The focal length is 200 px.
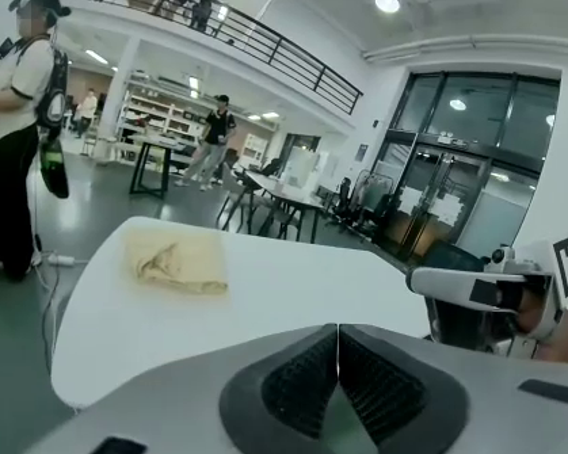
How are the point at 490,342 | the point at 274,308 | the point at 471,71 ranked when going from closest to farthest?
the point at 490,342, the point at 274,308, the point at 471,71

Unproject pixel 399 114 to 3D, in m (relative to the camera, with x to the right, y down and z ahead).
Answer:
(2.815, -2.948, 4.289)

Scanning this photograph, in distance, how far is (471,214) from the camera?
264.7 centimetres

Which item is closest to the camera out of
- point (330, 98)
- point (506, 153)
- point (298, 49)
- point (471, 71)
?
point (506, 153)

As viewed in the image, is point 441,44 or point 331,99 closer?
point 441,44

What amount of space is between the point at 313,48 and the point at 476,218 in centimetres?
538.0

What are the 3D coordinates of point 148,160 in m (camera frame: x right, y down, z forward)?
(-3.283, -1.528, 4.602)

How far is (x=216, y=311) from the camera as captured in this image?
1.389 ft

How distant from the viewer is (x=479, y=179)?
2.505 metres

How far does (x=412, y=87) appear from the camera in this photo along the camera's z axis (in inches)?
157.82

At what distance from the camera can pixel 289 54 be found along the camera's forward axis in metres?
4.085

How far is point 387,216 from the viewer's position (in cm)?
421.9

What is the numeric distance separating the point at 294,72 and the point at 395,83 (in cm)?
254.0

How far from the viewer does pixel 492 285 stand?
0.112 meters

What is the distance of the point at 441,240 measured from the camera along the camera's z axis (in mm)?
1186

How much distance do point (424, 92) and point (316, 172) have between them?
141.52 inches

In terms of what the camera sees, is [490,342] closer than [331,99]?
Yes

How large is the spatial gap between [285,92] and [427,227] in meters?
4.329

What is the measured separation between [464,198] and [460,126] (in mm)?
1635

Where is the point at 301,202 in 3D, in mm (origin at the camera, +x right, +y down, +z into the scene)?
(173, -248, 2073)

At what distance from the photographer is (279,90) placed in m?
4.265

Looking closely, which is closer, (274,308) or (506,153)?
(274,308)

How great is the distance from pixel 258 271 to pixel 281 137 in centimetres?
709.5
